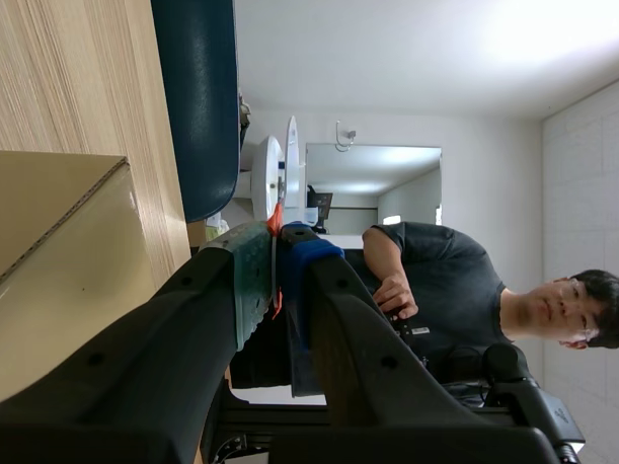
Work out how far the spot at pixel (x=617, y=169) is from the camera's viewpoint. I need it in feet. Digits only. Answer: 6
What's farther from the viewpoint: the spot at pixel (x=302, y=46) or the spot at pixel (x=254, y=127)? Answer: spot at pixel (x=254, y=127)
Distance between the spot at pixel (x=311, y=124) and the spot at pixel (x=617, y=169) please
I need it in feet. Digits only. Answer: 5
